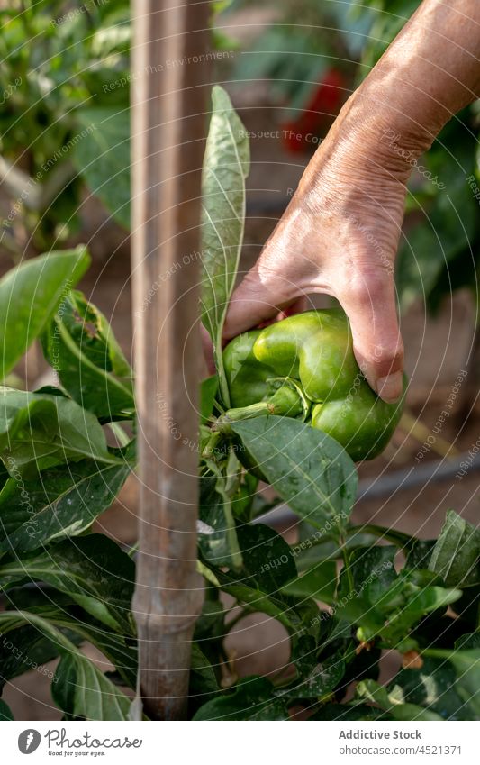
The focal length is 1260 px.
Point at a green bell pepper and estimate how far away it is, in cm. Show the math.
Position in the image: (309, 381)
Edge pixels: (231, 341), (395, 426)
Span in the image = √((395 - 231)² + (426 - 341)²) = 185 px
Real span ≈ 8.3 cm
Depth = focal length × real span / span in the image = 1260 × 8.3 / 185 = 56.5 cm
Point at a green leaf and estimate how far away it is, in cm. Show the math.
Position in the image: (222, 215)
Edge pixels: (225, 94), (225, 405)
Span in the image = 405 - 94 = 311 px
Real span ≈ 14.3 cm
Depth = focal length × real span / span in the image = 1260 × 14.3 / 311 = 57.9 cm
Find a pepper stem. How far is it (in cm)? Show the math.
Position in the image: (260, 408)
Edge pixels: (213, 424), (301, 397)
Span in the image = √((301 - 213)² + (424 - 397)²) = 92 px
Real span ≈ 4.1 cm
Depth = focal length × real span / span in the image = 1260 × 4.1 / 92 = 56.2 cm
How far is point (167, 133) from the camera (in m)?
0.423
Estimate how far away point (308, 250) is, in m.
0.622
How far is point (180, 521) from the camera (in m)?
0.476
